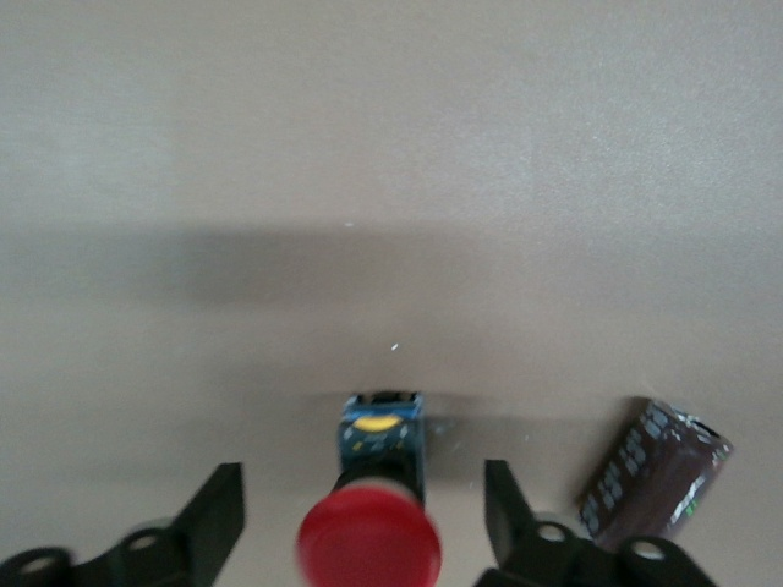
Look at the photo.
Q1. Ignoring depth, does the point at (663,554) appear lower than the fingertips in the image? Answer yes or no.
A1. Yes

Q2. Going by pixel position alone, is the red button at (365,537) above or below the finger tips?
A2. Below

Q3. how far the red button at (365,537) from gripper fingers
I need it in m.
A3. 0.047 m

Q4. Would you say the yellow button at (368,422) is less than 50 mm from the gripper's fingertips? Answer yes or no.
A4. Yes

